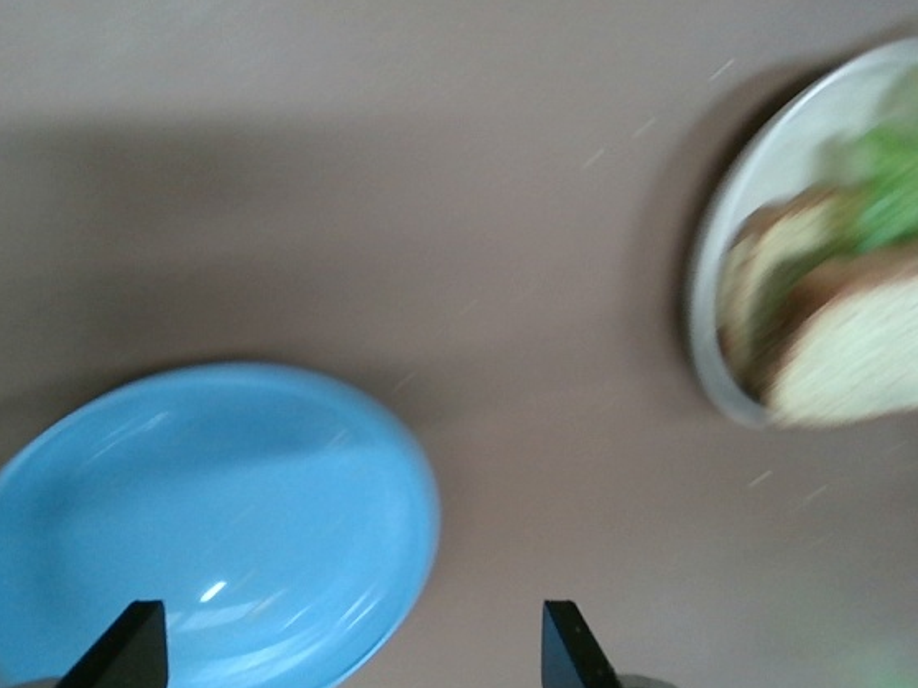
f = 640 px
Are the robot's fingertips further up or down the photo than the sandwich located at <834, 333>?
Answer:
down
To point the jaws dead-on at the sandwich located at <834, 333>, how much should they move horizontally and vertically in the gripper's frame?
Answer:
248 mm to the right, 68 mm up
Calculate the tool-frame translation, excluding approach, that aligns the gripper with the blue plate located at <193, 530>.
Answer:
84 mm to the left, 22 mm down
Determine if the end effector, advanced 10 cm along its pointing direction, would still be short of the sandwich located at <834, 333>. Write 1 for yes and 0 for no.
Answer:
1
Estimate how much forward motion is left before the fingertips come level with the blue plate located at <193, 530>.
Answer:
approx. 129 mm
